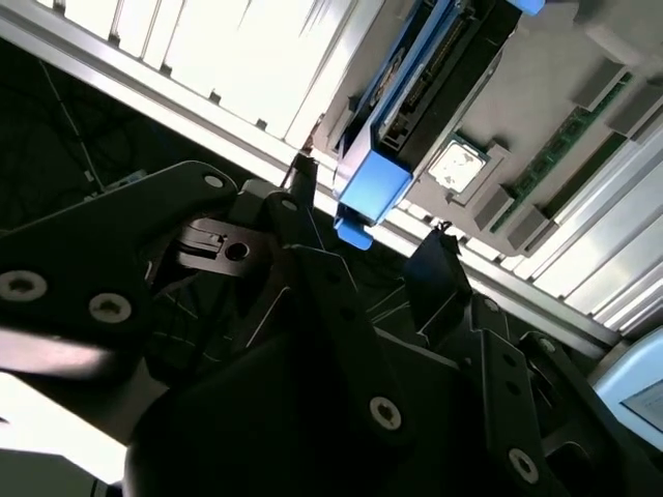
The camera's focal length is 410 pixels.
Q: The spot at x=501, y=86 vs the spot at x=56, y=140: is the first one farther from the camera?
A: No.
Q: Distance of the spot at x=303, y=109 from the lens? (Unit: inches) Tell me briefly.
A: It's 12.3 inches away.
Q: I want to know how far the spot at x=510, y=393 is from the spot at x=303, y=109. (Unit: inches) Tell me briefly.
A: About 10.6 inches apart.
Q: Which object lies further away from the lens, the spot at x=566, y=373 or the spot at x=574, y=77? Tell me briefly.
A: I think the spot at x=574, y=77.
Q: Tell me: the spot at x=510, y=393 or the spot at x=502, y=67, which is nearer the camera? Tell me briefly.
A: That's the spot at x=510, y=393.
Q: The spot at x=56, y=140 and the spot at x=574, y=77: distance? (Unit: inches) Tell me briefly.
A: About 52.9 inches apart.
